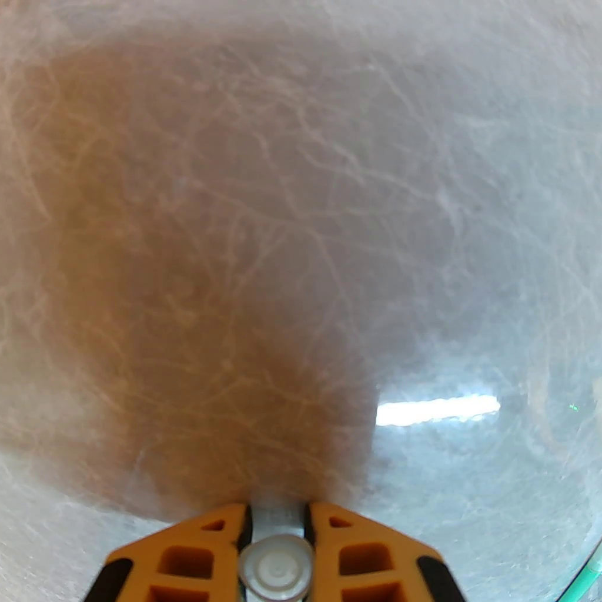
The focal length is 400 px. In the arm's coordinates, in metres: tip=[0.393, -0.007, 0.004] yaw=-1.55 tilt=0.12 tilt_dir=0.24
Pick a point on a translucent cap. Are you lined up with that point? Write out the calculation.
Translucent cap: pixel (274, 565)
Going straight down, the gripper lands at: (242, 498)
Gap right in the picture ≈ 0.006 m
Gap up in the picture ≈ 0.008 m, after correcting for the viewing angle (in raw pixels, the point is below the landing spot)
Picture right, in the arm's axes = (cos(yaw), sin(yaw)) = (cos(-1.55), sin(-1.55)) = (0.021, -1.000)
Picture up, in the arm's axes = (-sin(yaw), cos(yaw)) = (1.000, 0.021)
Move = gap right * picture right + gap up * picture up = 0.006 * (0.021, -1.000) + 0.008 * (1.000, 0.021) = (0.008, -0.006) m
New position = tip + move = (0.393, -0.007) + (0.008, -0.006) = (0.401, -0.013) m
Length of the move = sqrt(0.008^2 + (-0.006)^2) = 0.010 m
Lined up (within 0.02 m)? 0.010 < 0.02, so yes
